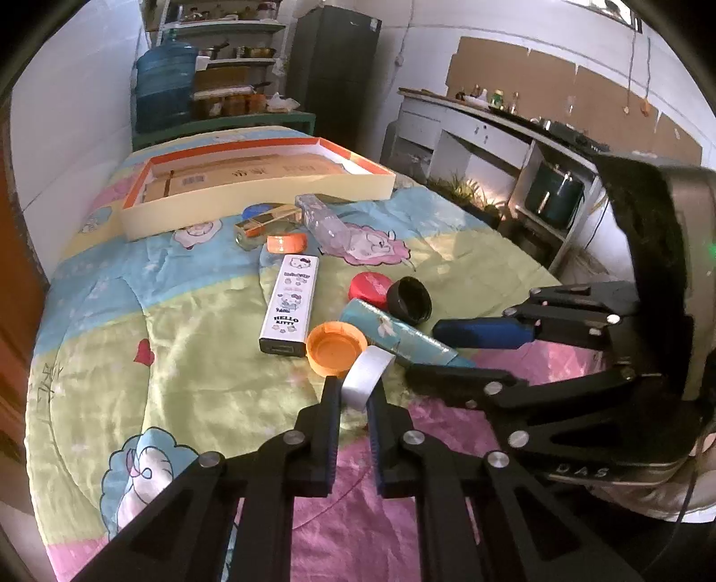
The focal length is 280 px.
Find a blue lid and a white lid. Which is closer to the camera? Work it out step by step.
Blue lid: pixel (257, 211), depth ~ 22.3 cm
White lid: pixel (366, 375), depth ~ 11.0 cm
Compare the depths: 11.0 < 22.3
Closer to the camera: white lid
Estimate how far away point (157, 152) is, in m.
0.44
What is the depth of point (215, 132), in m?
0.60
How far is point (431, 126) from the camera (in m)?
1.21
